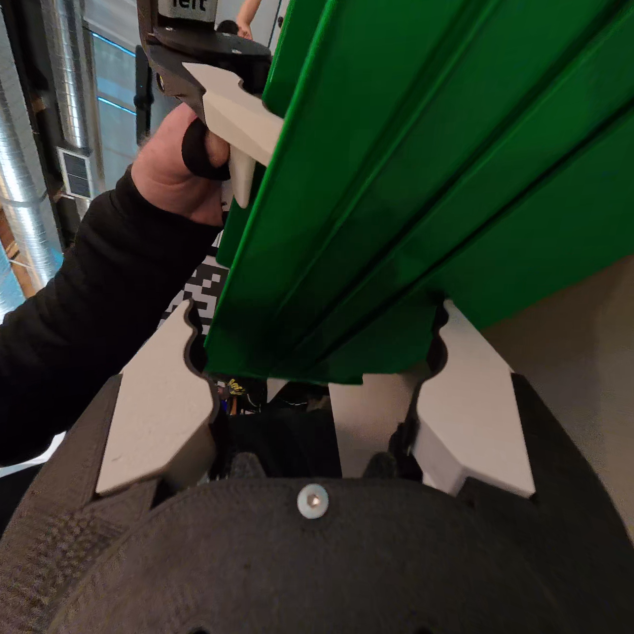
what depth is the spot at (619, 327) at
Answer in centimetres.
13.4 cm
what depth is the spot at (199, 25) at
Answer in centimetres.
17.9 cm
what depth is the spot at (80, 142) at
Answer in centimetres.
359.5 cm
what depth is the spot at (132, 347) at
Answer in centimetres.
31.1 cm
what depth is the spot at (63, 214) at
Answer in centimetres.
452.3 cm
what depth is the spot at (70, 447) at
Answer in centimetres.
6.1 cm
